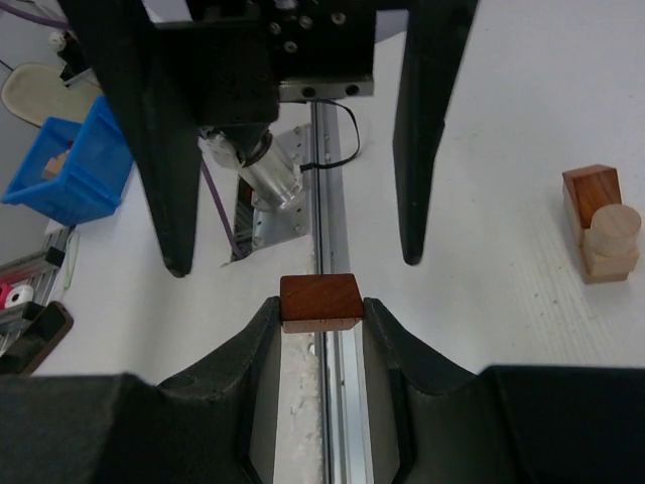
**Question:** The reddish-brown block — how wide is it in reality? Reply in plain English.
**Answer:** The span of the reddish-brown block from edge to edge is 30mm.

**Question:** Estimate the distance between the camera and the reddish-brown block. Reply in plain English.
**Answer:** The distance between the lens and the reddish-brown block is 146mm.

